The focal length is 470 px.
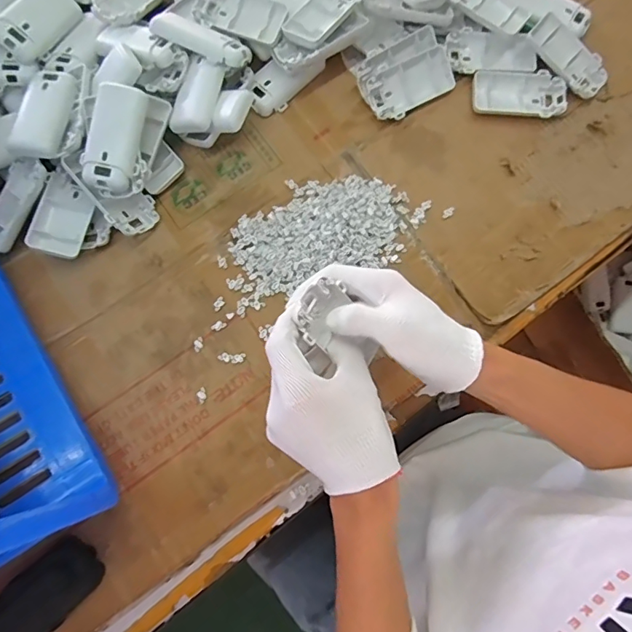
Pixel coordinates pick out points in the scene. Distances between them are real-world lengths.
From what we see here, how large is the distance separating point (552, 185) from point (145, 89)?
1.355ft

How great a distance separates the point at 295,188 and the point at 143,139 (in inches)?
5.97

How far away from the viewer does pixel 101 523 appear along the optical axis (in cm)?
41.4

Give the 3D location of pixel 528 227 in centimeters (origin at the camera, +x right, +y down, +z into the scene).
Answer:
(21.2, -8.8, 46.9)

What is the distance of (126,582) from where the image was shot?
1.340 feet

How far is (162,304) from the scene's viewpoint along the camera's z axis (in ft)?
1.490

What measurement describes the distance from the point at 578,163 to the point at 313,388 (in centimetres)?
38.0

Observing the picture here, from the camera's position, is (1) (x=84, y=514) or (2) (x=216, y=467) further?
(2) (x=216, y=467)

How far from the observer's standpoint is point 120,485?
0.422 meters

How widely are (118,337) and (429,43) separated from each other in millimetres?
431

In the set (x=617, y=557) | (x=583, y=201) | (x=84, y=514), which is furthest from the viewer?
(x=583, y=201)

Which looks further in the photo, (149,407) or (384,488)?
(149,407)

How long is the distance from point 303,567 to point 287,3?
59.0 cm

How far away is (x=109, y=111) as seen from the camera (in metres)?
0.422

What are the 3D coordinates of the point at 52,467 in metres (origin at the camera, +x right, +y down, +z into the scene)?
(-0.222, 0.128, 0.396)

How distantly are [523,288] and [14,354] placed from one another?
47.5cm

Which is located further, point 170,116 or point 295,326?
point 170,116

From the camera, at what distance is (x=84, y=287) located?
45.5 cm

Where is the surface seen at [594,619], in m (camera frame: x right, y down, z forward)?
(0.149, 0.163, 0.252)

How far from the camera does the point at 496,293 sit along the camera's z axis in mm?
454

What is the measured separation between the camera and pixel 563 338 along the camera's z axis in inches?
29.04

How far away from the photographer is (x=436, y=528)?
0.439m

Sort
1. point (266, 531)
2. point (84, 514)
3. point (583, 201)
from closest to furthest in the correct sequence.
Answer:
point (84, 514), point (266, 531), point (583, 201)
